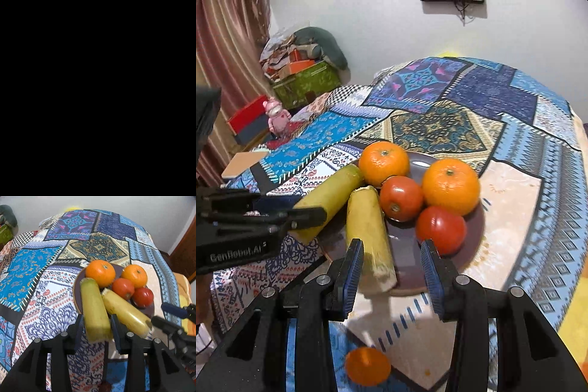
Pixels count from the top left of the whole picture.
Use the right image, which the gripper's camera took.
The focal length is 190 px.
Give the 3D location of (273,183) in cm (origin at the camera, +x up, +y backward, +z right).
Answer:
(2.2, -27.4, -20.2)

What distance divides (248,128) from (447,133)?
1.01m

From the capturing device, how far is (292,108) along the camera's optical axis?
1.31m

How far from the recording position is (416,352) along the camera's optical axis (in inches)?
4.67

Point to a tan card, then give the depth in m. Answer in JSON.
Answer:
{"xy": [242, 164], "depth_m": 0.535}

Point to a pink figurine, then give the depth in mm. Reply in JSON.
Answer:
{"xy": [277, 116], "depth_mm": 771}

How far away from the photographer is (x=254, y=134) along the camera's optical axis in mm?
778

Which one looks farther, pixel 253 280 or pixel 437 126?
pixel 437 126

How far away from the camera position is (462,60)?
0.44 meters

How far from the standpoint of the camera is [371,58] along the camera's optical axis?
117.6cm

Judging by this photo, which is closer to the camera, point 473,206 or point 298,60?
point 473,206

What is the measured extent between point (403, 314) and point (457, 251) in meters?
0.08

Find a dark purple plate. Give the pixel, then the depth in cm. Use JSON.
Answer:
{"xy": [474, 235], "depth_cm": 18.0}

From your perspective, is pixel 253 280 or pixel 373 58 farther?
pixel 373 58

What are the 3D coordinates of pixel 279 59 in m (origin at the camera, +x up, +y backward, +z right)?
(1.185, -1.059, -0.965)

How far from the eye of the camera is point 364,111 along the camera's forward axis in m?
0.43

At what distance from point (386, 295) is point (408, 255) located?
46 mm

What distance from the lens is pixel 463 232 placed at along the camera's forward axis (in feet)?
0.52

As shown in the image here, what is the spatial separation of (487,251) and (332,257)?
0.524 feet

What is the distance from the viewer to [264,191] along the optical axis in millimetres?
260
